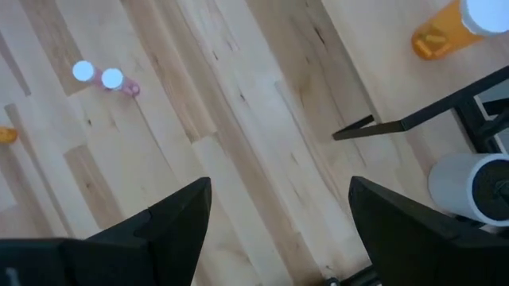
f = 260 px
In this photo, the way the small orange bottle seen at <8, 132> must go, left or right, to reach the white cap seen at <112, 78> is right.
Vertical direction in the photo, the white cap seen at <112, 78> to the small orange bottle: down.
